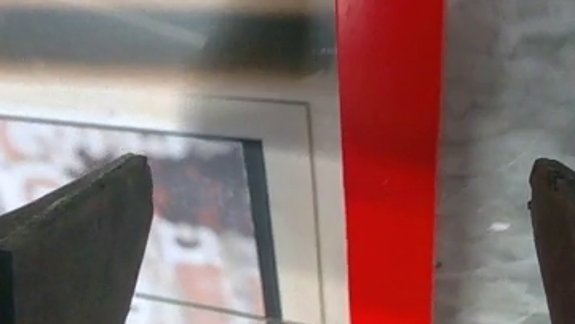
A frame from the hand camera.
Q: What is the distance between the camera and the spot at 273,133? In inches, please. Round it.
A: 7 in
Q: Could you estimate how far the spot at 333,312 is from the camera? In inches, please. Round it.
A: 8 in
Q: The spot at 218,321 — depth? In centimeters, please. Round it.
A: 22 cm
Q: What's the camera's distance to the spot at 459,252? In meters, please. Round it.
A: 0.18 m
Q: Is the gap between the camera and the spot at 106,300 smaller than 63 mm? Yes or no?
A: no
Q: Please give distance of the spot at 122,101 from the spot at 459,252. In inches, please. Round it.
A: 4 in
